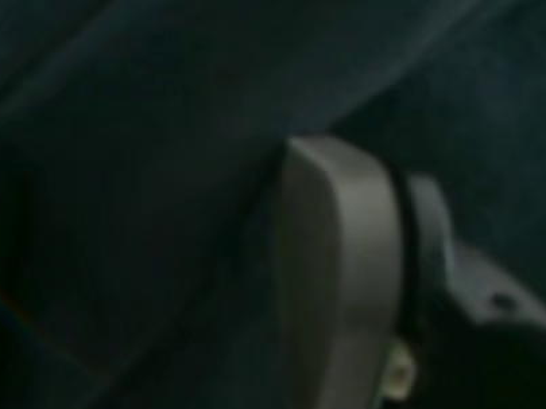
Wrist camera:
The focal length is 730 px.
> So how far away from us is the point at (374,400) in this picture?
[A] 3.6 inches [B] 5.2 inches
[A] 3.6 inches
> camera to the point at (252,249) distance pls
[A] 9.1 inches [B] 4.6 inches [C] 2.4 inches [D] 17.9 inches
[B] 4.6 inches
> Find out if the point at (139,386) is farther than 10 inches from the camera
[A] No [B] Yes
[A] No
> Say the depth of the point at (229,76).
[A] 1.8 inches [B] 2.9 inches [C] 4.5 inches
[C] 4.5 inches
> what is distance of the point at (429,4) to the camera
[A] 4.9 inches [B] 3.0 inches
[A] 4.9 inches
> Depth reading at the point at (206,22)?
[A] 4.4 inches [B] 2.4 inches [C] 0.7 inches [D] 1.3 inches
[A] 4.4 inches
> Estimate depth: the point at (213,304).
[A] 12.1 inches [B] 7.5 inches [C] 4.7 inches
[C] 4.7 inches
